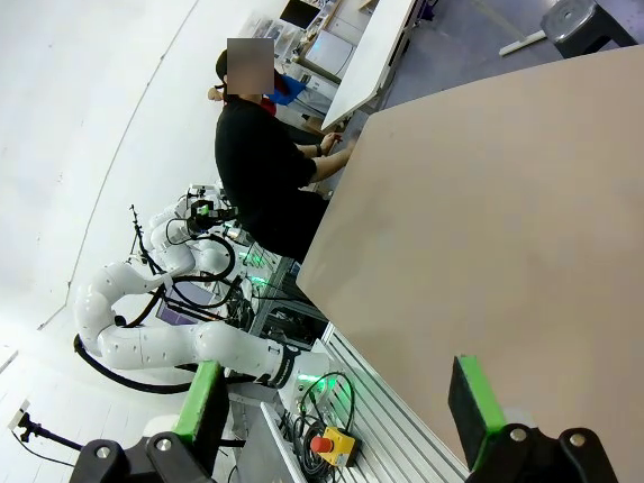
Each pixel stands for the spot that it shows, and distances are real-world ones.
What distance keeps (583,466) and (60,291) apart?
18.553ft

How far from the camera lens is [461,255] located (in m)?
0.61

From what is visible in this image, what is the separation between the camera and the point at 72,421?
8.719 feet

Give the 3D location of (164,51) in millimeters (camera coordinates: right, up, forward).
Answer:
(-1957, 2385, 4463)

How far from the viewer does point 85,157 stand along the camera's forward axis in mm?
4364

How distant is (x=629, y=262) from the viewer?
33.8 cm

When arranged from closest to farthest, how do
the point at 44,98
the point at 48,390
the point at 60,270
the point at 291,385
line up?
the point at 291,385
the point at 48,390
the point at 44,98
the point at 60,270

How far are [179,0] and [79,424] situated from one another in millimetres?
4870

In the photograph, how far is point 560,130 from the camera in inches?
19.58

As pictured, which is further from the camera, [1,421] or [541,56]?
[1,421]

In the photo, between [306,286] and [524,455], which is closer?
[524,455]

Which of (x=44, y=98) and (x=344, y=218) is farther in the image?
(x=44, y=98)

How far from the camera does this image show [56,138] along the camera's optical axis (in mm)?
4178

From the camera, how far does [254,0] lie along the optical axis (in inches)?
187.47

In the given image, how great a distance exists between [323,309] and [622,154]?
75.8cm

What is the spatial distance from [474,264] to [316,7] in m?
4.75

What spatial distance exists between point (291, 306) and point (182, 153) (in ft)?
11.09

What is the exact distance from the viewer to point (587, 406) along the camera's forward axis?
0.32m

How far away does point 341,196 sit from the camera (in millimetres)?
1212

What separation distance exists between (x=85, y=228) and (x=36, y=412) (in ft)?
8.62

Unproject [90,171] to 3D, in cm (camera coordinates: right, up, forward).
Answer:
(-283.8, 88.1, 441.8)

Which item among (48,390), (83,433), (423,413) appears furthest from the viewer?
(48,390)

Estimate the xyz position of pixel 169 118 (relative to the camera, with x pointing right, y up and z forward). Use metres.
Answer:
(-1.906, 1.546, 4.714)
